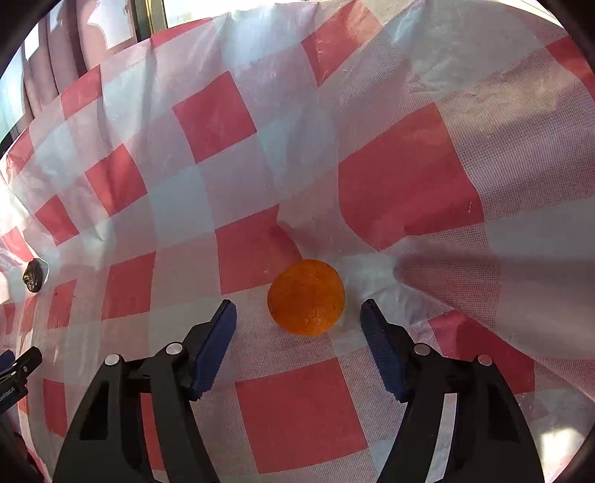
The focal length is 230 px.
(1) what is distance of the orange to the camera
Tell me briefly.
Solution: 103 mm from the camera.
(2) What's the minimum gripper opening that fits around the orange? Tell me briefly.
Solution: It's about 39 mm across.
